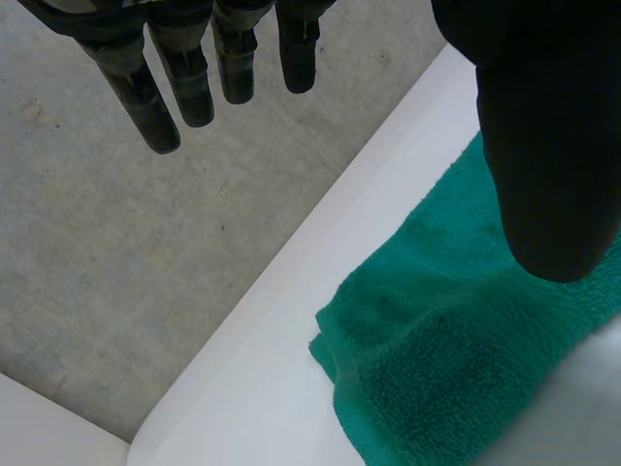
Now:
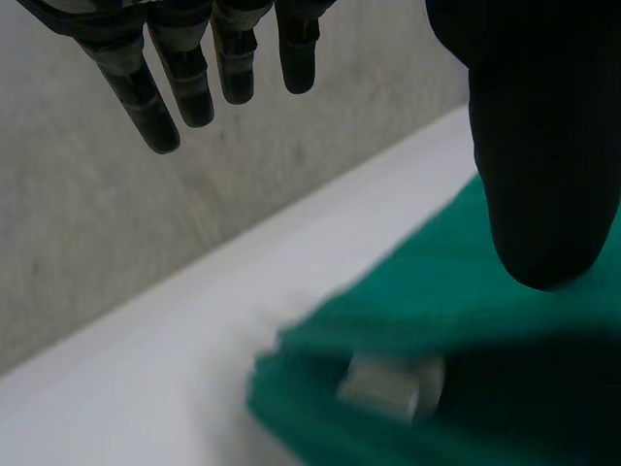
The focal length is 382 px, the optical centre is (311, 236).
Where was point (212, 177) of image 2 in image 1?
[320, 110]
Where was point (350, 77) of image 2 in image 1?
out of view
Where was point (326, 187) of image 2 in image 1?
[420, 82]
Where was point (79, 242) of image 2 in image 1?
[243, 198]
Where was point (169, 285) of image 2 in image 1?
[321, 210]
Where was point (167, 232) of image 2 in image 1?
[302, 169]
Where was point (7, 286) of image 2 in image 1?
[210, 246]
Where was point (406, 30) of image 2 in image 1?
out of view
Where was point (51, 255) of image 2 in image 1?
[229, 215]
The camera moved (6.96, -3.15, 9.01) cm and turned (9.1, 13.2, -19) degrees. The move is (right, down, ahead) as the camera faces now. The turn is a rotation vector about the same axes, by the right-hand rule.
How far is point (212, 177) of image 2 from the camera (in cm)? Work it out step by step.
Match in image 1: (320, 110)
Lens distortion: small
With the camera's turn undone = (320, 110) rotated by (-9.1, -13.2, 19) degrees = (264, 168)
Shift in x = 264 - 212 = 52 px
Pixels from centre = 264 - 311 = -47 px
Depth = (focal length · move right - pixels from centre · move ahead) / shift = (382 · 6.96 - (-47) · 9.01) / 52 = (2658.72 - (-423.47)) / 52 = 3082.19 / 52 = 59.3 cm
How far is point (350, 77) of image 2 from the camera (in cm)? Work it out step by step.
Match in image 1: out of view, so can't triangulate
Estimated depth ≈ 70.9 cm
